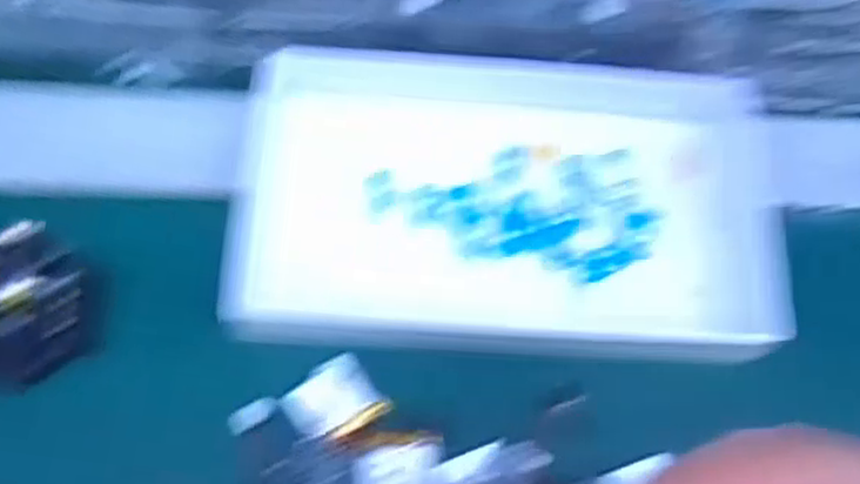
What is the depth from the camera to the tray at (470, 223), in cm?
30.8
